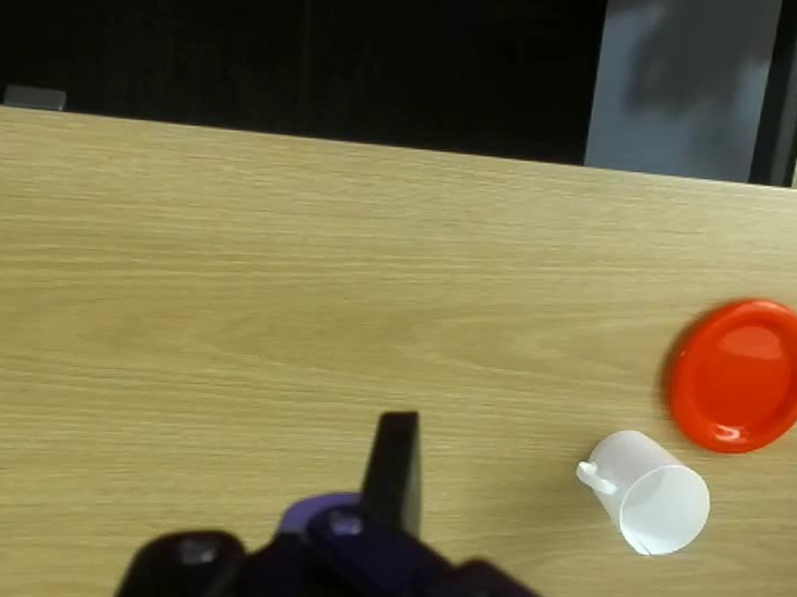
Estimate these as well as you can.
1. width of the mug in inches? Use a full sentence.
The width of the mug is 2.7 inches.
2. how long the mug in real life
Give it in inches. Use a full sentence.
The longest measurement of the mug is around 4.2 inches.
3. How much is the distance from the red plate at (747, 375) to the handle at (595, 479) in inches? Use a full sentence.
The handle lies at a distance from the red plate of about 6.6 inches.
